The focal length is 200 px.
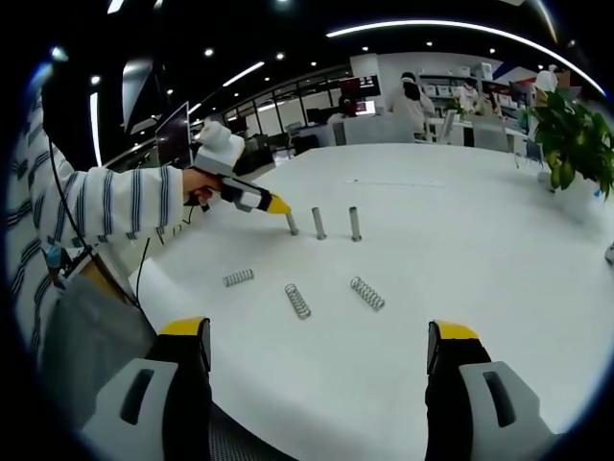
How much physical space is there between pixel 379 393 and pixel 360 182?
1.675ft

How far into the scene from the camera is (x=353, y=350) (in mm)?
181

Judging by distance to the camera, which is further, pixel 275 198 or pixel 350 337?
pixel 275 198

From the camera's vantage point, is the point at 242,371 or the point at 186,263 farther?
the point at 186,263

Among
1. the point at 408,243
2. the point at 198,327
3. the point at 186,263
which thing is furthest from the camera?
the point at 186,263

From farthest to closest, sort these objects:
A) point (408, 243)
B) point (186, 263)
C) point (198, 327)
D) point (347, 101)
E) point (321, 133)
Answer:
point (321, 133) > point (347, 101) > point (186, 263) > point (408, 243) > point (198, 327)

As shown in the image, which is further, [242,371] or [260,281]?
[260,281]

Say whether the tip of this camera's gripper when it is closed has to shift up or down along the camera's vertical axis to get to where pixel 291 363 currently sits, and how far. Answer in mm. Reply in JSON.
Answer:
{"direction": "down", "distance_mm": 72}

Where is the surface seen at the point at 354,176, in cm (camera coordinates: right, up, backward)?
(12.2, 18.3, -61.0)

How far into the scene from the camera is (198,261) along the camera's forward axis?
1.271 feet

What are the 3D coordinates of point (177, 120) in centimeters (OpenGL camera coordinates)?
(-45.9, 38.2, -48.6)

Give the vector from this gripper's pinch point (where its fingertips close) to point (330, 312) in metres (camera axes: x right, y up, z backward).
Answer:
(0.014, -0.030, -0.103)

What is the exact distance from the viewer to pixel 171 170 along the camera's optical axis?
0.240 m

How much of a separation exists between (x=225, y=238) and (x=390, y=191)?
41.3cm

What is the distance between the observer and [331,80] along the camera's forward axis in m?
4.515

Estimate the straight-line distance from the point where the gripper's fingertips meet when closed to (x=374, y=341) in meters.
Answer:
0.095

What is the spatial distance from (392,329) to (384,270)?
93mm

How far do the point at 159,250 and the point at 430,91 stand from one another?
5.702m

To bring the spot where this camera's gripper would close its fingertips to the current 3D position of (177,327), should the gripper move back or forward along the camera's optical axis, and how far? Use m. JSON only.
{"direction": "back", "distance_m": 0.044}

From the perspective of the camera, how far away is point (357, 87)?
2.621 m

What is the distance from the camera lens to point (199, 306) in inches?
10.74

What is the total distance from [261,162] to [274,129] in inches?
50.51

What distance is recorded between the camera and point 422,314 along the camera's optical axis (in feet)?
0.634

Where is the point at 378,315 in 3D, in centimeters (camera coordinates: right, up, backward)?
(7.1, -9.1, -20.9)

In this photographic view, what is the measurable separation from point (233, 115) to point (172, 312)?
635.8 centimetres

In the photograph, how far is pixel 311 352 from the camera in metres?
0.189

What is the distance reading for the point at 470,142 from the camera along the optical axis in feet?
6.228
